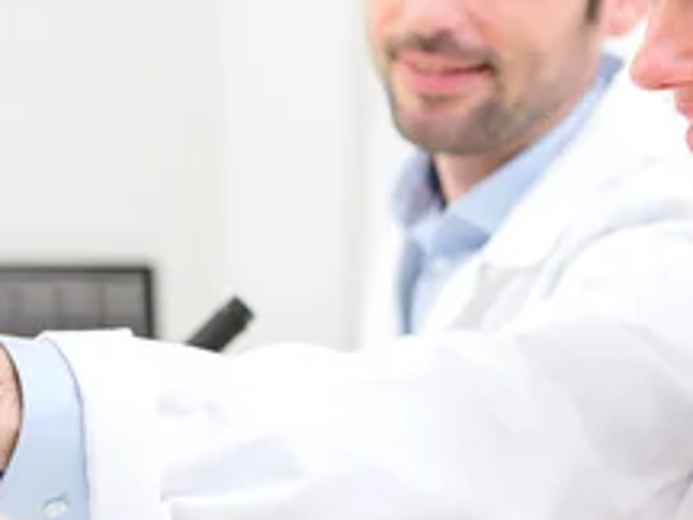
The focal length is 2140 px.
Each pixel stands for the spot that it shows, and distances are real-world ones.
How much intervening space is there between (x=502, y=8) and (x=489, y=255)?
293 millimetres

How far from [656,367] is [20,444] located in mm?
510

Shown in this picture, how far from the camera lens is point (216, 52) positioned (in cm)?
370

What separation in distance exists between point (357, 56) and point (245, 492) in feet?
7.18

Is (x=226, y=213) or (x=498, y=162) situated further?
(x=226, y=213)

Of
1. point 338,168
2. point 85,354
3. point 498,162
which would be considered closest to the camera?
point 85,354

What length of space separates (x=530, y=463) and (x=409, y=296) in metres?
0.80

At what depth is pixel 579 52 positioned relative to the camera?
2.08 m

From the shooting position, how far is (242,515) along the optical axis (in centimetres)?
131

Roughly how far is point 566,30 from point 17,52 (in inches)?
67.0

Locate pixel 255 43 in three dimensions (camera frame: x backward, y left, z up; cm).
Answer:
(-362, 15, 37)

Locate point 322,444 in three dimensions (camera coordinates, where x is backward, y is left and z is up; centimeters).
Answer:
(-135, 2, -12)

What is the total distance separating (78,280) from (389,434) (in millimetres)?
2175

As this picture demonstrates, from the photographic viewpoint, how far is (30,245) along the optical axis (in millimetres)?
3587

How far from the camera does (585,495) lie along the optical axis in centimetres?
144

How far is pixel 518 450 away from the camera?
56.1 inches

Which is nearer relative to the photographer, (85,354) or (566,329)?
(85,354)

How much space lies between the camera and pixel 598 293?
156 cm

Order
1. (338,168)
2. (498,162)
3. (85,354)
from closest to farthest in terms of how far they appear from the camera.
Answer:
(85,354) → (498,162) → (338,168)

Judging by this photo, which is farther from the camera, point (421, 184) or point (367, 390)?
point (421, 184)

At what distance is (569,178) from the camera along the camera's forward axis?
184cm

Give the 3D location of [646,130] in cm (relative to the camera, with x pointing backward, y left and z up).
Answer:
(-186, -26, 11)

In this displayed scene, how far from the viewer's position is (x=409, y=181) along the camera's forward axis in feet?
7.33
